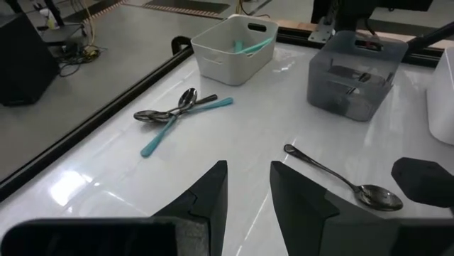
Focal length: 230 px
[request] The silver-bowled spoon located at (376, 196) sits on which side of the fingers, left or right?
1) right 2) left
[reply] 1
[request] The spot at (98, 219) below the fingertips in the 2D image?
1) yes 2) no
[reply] 1
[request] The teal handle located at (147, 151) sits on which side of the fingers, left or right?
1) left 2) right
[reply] 1
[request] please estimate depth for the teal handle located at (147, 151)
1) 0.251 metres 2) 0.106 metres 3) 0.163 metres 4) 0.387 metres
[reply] 4
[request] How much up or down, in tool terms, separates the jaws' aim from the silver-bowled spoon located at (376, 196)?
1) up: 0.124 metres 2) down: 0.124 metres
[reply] 2
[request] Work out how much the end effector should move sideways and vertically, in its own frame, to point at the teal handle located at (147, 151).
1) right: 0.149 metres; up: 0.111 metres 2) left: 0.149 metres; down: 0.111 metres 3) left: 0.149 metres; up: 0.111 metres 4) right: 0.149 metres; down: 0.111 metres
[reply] 2
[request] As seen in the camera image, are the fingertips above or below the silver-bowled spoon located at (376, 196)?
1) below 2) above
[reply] 2
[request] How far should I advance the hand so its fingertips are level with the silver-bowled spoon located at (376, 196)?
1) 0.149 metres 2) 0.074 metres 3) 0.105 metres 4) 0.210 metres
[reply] 1
